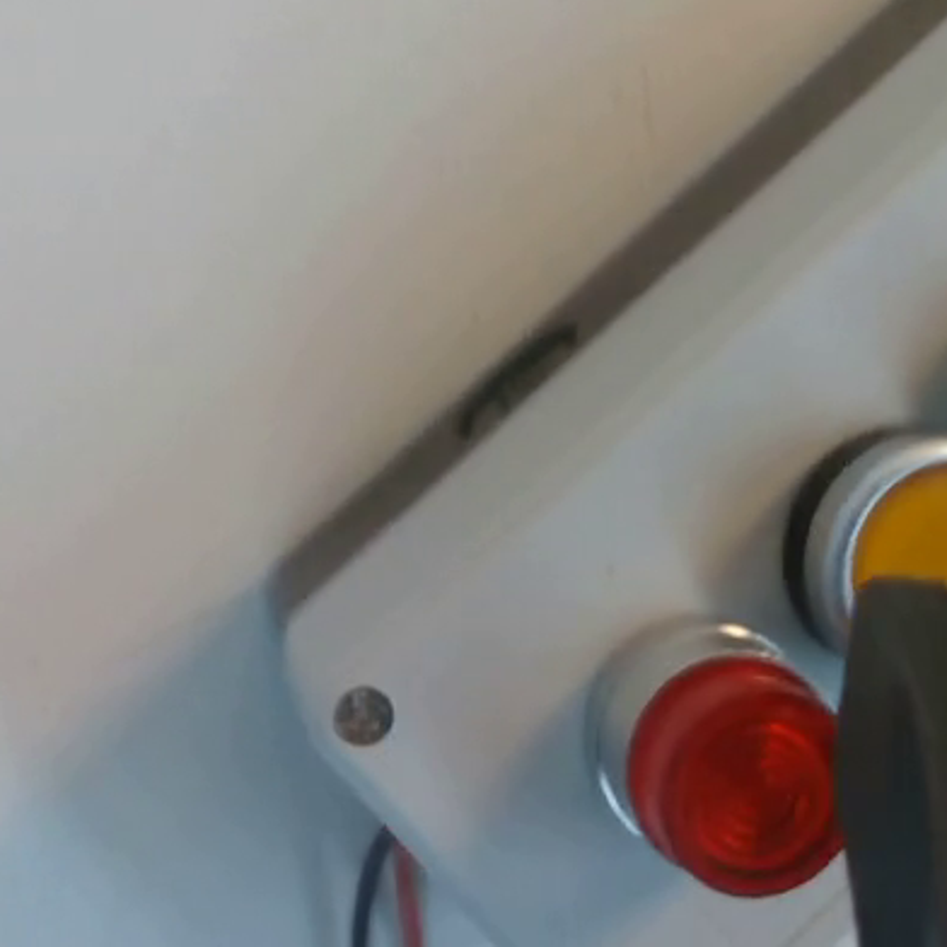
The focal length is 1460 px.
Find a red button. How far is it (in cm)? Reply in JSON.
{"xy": [730, 788], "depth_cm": 16.5}
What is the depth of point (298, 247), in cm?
23.6
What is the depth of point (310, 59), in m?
0.232
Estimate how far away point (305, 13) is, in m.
0.231
